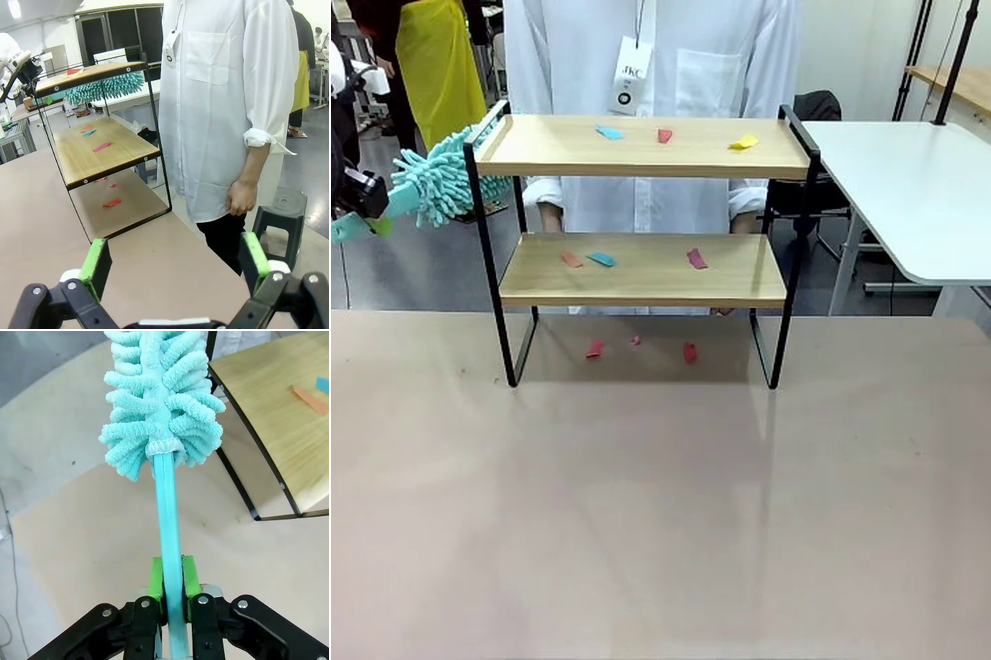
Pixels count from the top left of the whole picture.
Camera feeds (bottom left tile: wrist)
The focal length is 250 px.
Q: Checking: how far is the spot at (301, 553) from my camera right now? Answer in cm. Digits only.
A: 38.3
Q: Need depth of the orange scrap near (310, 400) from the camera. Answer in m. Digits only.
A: 0.250
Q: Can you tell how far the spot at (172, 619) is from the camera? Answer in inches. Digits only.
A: 4.5
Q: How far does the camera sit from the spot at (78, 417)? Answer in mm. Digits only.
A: 1404
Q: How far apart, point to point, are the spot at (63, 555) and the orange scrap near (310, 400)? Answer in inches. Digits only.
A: 17.4
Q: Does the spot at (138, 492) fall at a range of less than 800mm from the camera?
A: Yes
